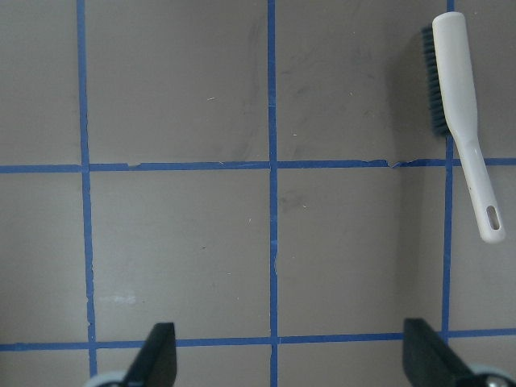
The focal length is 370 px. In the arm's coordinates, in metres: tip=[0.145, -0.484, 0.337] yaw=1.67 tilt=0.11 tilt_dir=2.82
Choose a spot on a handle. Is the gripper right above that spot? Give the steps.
Handle: pixel (492, 229)
Where the gripper would land: (259, 238)
Offset right in the picture ≈ 0.259 m
Offset up in the picture ≈ 0.012 m
Picture right, in the arm's axes = (cos(yaw), sin(yaw)) = (cos(1.67), sin(1.67)) = (-0.099, 0.995)
Picture up, in the arm's axes = (-sin(yaw), cos(yaw)) = (-0.995, -0.099)
Move = offset right × picture right + offset up × picture up = 0.259 × (-0.099, 0.995) + 0.012 × (-0.995, -0.099) = (-0.038, 0.257) m
Target = tip + move = (0.145, -0.484) + (-0.038, 0.257) = (0.107, -0.227) m
Length of the move = √((-0.038)² + 0.257²) = 0.260 m
Lined up (within 0.02 m)? 0.260 ≥ 0.02, so no
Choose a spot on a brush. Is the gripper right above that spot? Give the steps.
Brush: pixel (445, 39)
Where the gripper would land: (259, 238)
Offset right in the picture ≈ 0.220 m
Offset up in the picture ≈ 0.233 m
Picture right, in the arm's axes = (cos(yaw), sin(yaw)) = (cos(1.67), sin(1.67)) = (-0.099, 0.995)
Picture up, in the arm's axes = (-sin(yaw), cos(yaw)) = (-0.995, -0.099)
Move = offset right × picture right + offset up × picture up = 0.220 × (-0.099, 0.995) + 0.233 × (-0.995, -0.099) = (-0.254, 0.196) m
Target = tip + move = (0.145, -0.484) + (-0.254, 0.196) = (-0.109, -0.288) m
Length of the move = √((-0.254)² + 0.196²) = 0.321 m
Lined up (within 0.02 m)? 0.321 ≥ 0.02, so no
